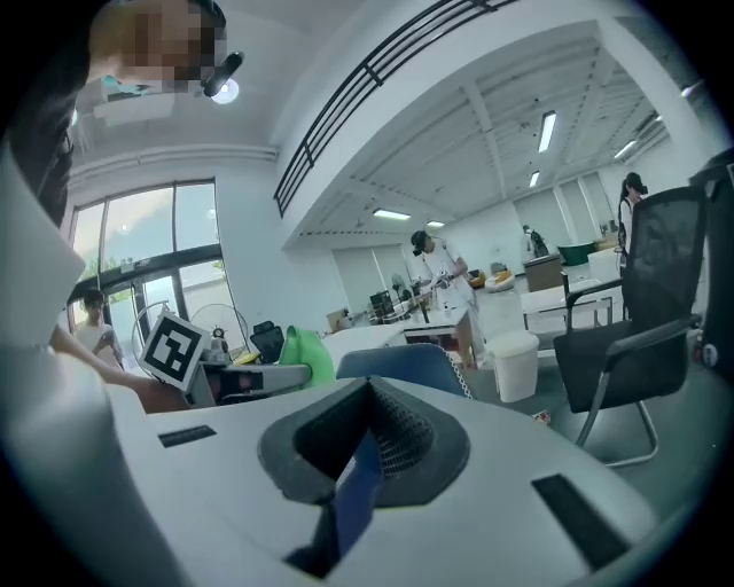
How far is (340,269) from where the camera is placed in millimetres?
4390

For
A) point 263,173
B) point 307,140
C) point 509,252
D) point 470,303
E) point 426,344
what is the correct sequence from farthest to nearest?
point 509,252 → point 263,173 → point 307,140 → point 470,303 → point 426,344

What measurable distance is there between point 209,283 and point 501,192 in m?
7.615

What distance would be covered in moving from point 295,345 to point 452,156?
3406mm

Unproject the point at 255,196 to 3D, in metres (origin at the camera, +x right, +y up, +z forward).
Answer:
(-2.513, 2.126, 3.139)

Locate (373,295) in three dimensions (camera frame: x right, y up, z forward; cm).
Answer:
(11.2, -6.3, 480.7)

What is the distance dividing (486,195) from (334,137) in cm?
467.2

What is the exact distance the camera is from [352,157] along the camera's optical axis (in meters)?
1.592

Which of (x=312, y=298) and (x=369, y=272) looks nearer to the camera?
(x=312, y=298)

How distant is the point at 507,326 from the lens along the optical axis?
7.479ft

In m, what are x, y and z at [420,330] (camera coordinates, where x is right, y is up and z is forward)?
(0.499, -0.371, 1.642)

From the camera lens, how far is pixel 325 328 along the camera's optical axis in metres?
3.754

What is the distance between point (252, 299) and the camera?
2940 mm

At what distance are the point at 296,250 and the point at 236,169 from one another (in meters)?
2.485

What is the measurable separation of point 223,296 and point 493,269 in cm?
710.6

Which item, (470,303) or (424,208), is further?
(424,208)

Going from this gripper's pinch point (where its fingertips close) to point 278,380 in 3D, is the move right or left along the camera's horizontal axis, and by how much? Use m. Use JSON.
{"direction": "left", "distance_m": 0.100}

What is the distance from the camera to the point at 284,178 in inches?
115.17

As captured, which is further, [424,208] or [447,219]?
[447,219]

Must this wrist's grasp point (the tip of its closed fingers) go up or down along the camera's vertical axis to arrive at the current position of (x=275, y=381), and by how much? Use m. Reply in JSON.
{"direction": "down", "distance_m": 0.050}

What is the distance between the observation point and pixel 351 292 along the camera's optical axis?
14.758ft

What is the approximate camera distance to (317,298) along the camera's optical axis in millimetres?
3778

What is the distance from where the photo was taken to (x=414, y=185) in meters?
3.028

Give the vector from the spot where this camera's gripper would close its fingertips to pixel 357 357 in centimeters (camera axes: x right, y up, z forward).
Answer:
(-2.5, -11.6, 33.4)

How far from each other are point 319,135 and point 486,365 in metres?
3.790

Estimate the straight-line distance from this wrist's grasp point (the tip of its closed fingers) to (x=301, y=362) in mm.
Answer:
146

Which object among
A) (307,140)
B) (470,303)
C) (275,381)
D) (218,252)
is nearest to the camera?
(275,381)
